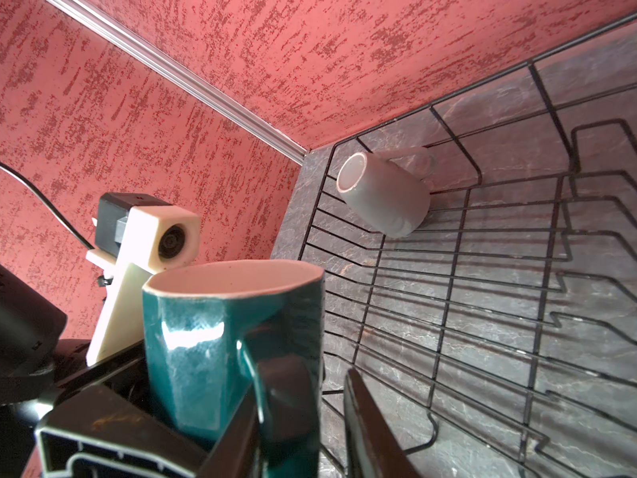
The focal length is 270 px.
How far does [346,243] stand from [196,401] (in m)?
0.414

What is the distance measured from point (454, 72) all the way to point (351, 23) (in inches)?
6.56

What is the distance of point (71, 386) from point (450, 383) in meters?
0.314

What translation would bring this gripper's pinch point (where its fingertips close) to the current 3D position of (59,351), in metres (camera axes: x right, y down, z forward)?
(-0.164, 0.022, 0.073)

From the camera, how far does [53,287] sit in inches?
20.68

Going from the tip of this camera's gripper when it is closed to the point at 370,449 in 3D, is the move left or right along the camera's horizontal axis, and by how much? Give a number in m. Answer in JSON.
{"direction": "right", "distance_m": 0.019}

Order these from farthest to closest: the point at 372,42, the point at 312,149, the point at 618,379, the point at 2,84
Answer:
the point at 312,149 → the point at 2,84 → the point at 372,42 → the point at 618,379

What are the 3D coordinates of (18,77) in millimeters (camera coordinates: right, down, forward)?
(-582, -292, 474)

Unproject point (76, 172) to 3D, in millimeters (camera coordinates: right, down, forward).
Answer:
(-514, -132, 534)

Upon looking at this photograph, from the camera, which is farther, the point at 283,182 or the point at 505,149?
the point at 283,182

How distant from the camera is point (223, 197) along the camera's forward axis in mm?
709

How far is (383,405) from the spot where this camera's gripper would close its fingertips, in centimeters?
29.4

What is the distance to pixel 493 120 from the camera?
1.155 ft

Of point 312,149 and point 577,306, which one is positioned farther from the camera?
point 312,149

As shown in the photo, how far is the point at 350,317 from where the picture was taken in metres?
0.427

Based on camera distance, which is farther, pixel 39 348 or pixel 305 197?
pixel 305 197

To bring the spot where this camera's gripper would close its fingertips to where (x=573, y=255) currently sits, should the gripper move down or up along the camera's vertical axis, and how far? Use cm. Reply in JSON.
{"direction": "up", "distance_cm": 3.5}

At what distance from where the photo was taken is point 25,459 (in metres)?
0.173

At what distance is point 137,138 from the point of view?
1.941ft

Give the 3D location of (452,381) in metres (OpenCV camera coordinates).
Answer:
(0.137, 0.137, 0.290)

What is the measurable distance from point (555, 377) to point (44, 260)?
2.644ft

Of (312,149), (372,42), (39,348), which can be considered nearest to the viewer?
(39,348)

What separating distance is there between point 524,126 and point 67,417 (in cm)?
44.2

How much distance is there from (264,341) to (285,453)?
28mm

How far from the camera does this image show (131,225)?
12.7 cm

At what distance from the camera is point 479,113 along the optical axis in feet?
1.220

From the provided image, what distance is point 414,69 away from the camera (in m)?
0.420
